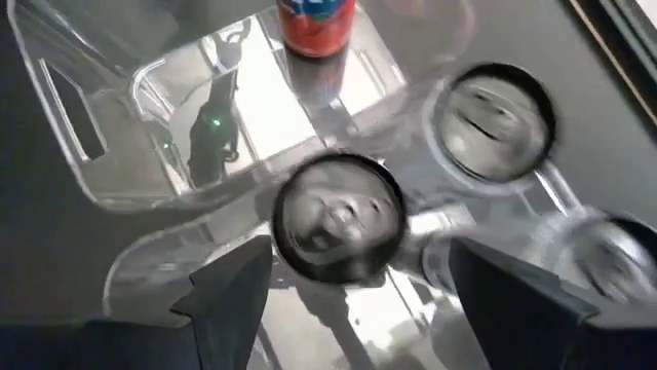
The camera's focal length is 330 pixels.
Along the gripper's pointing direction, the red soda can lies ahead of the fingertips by 7.7 in.
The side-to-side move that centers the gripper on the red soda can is 0.9 in left.
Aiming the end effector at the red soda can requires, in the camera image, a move up.
